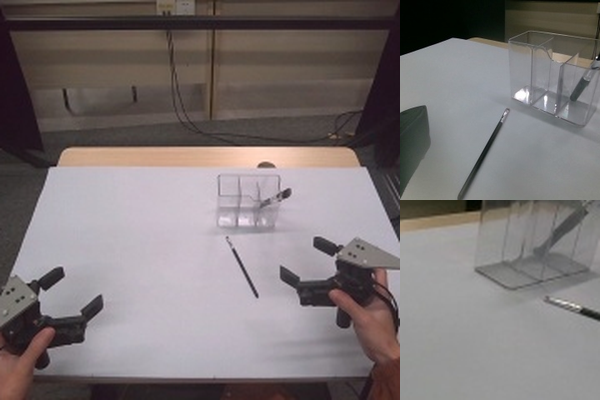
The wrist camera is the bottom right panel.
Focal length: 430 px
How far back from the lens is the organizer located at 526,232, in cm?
38.8 cm
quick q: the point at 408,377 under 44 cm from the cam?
yes
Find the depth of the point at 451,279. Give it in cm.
41.2 cm
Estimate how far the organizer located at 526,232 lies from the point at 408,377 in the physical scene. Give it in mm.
182 mm
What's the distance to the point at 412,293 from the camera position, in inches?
14.7 in
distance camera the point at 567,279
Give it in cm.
45.8 cm
